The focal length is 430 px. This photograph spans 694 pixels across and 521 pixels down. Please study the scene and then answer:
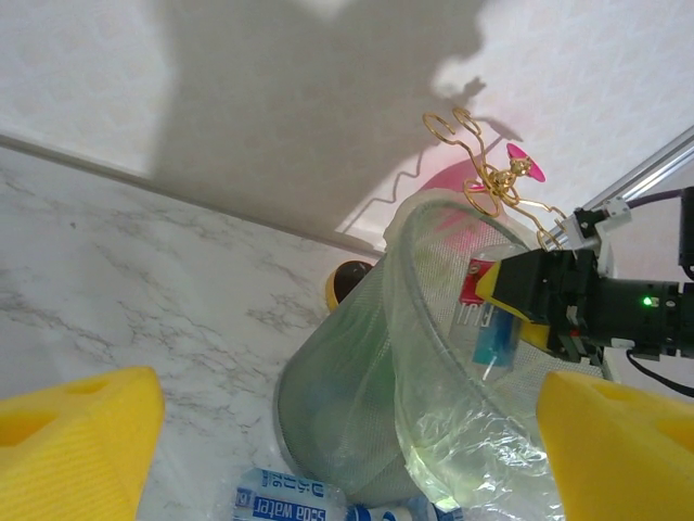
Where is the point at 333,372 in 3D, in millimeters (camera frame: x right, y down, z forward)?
(-12, 110, 410)

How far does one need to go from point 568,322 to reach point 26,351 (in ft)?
1.59

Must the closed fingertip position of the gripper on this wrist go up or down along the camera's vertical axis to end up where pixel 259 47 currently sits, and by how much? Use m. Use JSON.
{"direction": "up", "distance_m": 0.270}

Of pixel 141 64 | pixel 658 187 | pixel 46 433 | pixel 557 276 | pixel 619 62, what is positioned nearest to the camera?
pixel 46 433

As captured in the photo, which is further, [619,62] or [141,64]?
[619,62]

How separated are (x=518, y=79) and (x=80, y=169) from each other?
1.947ft

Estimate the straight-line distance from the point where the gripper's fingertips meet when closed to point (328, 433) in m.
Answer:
0.35

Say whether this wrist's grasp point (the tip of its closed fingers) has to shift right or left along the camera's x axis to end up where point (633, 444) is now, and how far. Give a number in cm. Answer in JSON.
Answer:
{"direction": "right", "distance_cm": 4.3}

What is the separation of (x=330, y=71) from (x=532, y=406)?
0.44 meters

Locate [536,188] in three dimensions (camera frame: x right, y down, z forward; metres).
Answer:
(0.340, -0.125, 0.753)

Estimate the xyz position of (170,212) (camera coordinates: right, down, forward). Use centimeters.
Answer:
(-24.4, -6.5, 59.0)

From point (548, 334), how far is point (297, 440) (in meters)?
0.27

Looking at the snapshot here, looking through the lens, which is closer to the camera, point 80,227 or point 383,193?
point 80,227

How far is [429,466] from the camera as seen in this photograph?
0.32 meters

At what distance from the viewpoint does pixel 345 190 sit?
0.68m

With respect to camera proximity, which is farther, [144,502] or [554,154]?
[554,154]

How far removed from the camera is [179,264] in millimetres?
549

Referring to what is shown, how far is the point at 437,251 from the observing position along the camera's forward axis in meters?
0.50

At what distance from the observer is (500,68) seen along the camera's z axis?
0.55 m

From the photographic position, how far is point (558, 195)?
0.78 m

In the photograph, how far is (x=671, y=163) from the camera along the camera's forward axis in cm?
71.7

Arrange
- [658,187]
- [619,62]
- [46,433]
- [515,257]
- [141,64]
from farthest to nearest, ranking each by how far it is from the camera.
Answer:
[658,187]
[619,62]
[141,64]
[515,257]
[46,433]

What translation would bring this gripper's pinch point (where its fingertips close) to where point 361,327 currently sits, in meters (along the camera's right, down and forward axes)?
(0.014, 0.032, 0.289)

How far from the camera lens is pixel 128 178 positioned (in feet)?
1.92

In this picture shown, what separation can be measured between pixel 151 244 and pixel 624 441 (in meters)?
0.56

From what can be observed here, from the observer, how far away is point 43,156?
533 millimetres

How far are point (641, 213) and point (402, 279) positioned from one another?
672 mm
